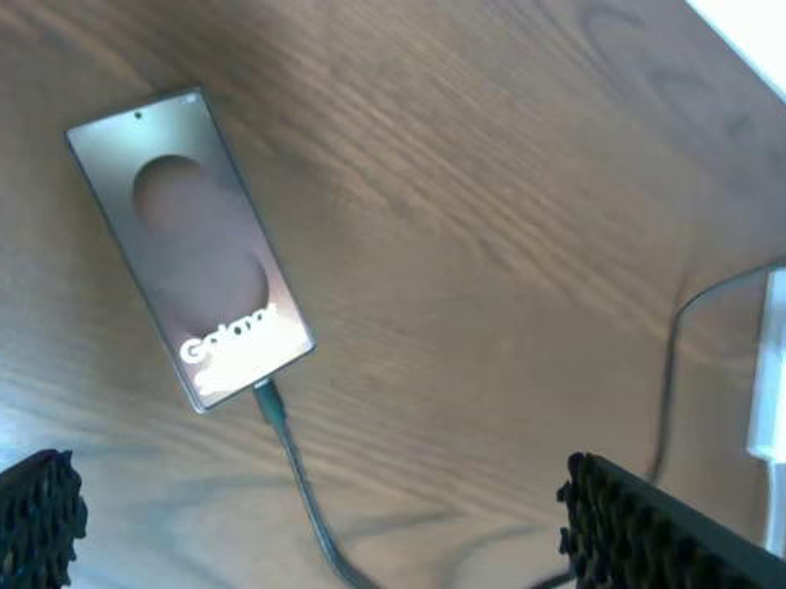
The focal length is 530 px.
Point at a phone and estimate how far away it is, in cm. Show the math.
Pixel: (154, 157)
Edges: (131, 109), (259, 380)
Span in the image = √((259 − 131)² + (380 − 109)²) = 300 px
Physical span ≈ 15.9 cm
Distance from the camera = focal length × physical span ÷ span in the image = 530 × 15.9 ÷ 300 = 28.1 cm
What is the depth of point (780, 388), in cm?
54.5
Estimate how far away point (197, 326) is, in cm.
28.7
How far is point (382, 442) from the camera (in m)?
0.35
